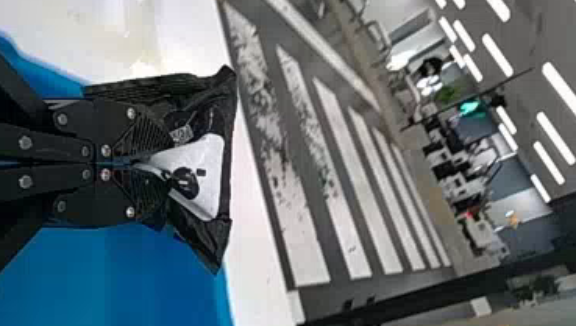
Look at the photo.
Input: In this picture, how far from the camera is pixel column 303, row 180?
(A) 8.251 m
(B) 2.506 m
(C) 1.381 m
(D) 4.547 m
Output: B
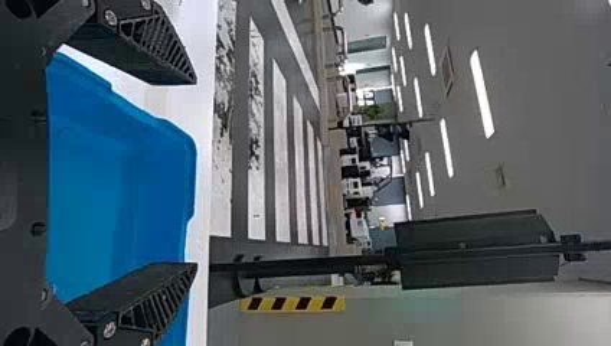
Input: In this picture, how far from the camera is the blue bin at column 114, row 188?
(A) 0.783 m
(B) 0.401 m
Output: B
